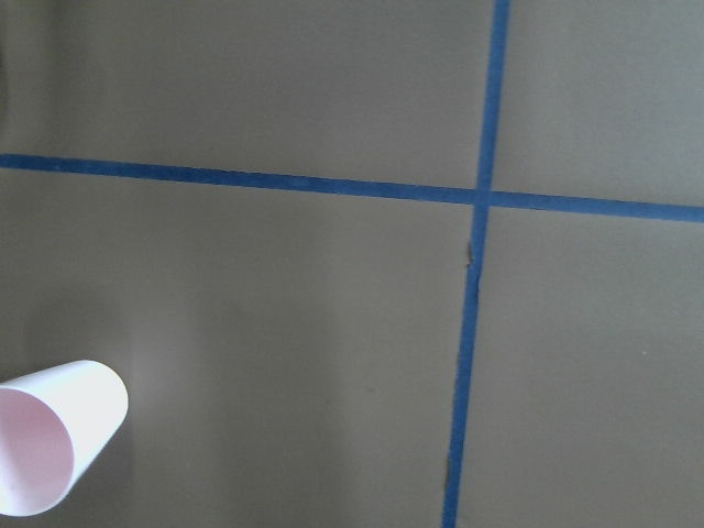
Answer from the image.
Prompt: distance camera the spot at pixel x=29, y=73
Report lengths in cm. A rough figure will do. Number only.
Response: 33

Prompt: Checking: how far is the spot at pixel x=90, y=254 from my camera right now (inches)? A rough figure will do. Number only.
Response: 14

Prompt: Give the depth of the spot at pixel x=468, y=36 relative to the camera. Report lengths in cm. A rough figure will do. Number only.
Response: 31

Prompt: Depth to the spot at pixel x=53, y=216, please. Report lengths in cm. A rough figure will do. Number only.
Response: 34

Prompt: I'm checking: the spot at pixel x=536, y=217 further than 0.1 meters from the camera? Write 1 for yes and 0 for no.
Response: 1

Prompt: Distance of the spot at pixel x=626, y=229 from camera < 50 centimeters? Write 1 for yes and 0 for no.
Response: 1

